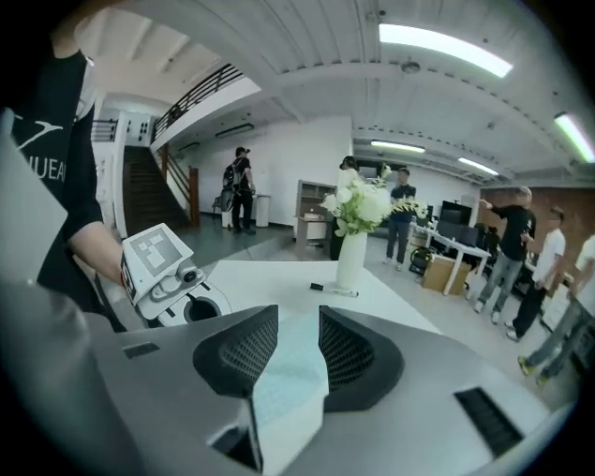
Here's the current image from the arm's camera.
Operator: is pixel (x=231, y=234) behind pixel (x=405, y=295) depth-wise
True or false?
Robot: true
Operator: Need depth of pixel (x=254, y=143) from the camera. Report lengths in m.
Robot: about 3.13 metres
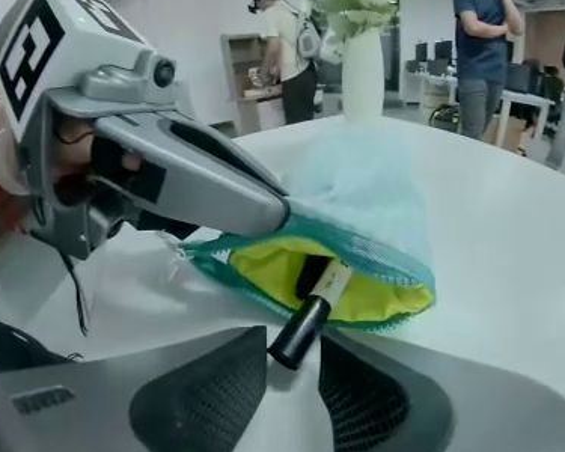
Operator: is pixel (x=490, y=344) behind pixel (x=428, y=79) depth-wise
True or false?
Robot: false
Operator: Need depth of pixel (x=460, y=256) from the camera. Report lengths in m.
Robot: about 0.15 metres
